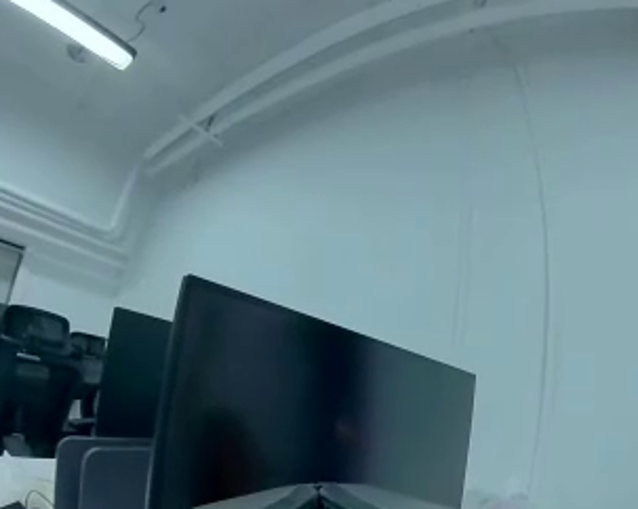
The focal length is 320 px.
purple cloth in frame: no
pixel of the monitor: (302, 415)
